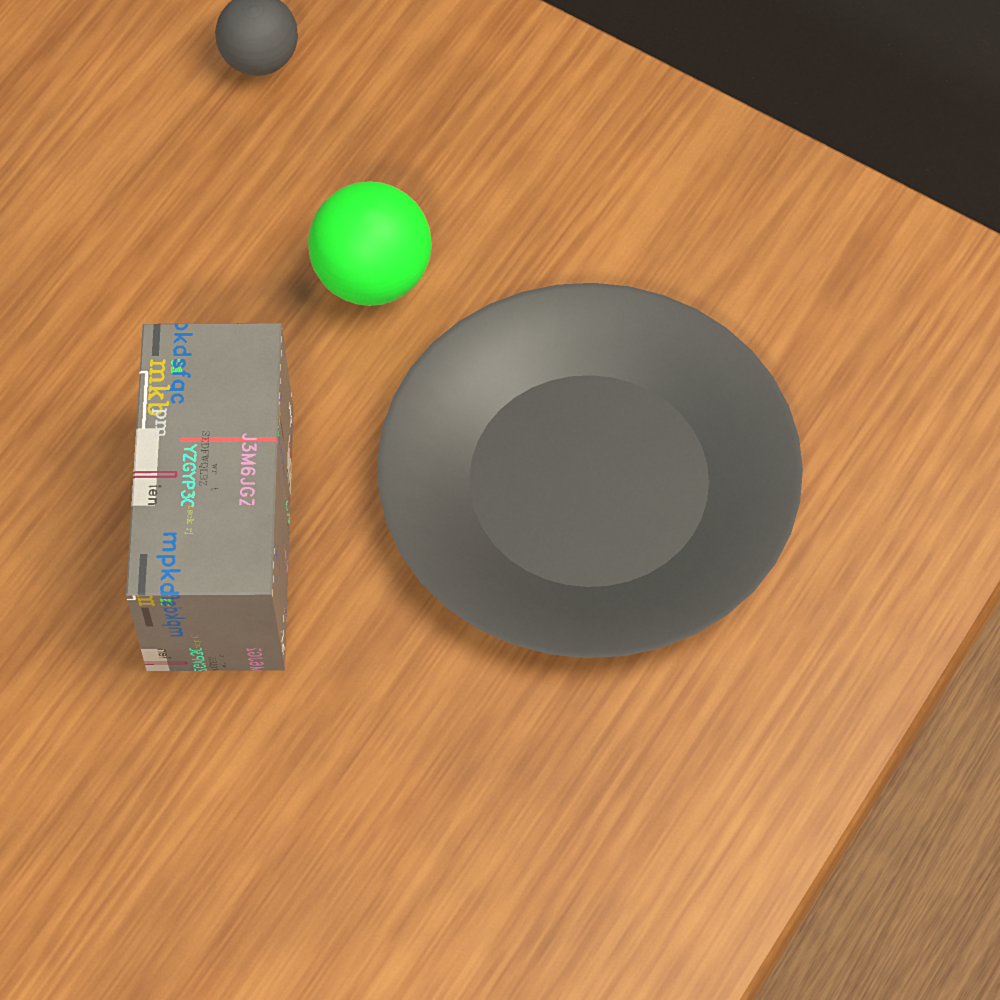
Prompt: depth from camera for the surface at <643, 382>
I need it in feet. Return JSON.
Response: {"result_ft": 4.4}

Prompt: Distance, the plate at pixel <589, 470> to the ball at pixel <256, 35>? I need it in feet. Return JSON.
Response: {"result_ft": 0.9}

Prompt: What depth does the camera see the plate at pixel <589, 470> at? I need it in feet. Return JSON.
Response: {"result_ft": 4.3}

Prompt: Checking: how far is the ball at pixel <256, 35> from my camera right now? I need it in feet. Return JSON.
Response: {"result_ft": 4.6}

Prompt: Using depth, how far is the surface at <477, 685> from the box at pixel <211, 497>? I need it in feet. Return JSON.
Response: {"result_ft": 0.5}

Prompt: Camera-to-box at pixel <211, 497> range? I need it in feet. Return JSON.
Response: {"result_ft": 4.0}

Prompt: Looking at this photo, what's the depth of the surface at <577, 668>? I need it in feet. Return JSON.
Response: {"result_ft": 4.2}

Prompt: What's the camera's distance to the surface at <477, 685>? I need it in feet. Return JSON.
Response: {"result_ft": 4.2}

